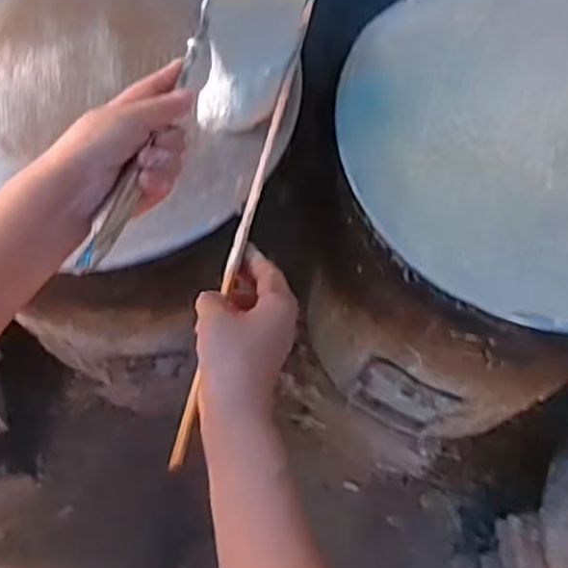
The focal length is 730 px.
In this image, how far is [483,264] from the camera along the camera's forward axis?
0.61 meters

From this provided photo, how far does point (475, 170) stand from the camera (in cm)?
63.7

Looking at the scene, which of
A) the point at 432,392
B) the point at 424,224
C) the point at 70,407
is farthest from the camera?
the point at 70,407

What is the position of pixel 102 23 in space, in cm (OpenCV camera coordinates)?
(-16.7, -24.0, 64.3)

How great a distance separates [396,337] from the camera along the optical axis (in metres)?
0.80

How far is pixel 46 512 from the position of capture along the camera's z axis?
55.36 inches

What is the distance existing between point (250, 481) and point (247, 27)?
0.37 metres

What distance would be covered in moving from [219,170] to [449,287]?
0.701 ft

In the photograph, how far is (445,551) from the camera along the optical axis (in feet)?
4.61

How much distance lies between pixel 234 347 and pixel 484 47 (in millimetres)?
398

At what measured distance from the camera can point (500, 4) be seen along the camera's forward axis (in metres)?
0.70

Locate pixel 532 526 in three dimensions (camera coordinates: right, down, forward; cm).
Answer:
(34.0, 32.5, 107.9)

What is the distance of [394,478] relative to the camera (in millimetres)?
1414

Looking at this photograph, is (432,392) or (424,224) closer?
(424,224)

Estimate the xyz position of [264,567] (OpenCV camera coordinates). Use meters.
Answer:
(-0.012, 0.158, 0.443)

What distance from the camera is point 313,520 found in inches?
55.33

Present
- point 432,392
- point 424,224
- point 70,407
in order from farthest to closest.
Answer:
point 70,407 → point 432,392 → point 424,224

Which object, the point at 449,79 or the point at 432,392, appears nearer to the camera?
the point at 449,79

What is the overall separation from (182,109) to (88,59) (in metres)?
0.19

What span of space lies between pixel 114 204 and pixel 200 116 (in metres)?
0.20

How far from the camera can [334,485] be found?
142.2 centimetres

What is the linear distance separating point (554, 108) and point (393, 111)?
5.70 inches

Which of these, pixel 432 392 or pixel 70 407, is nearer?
pixel 432 392
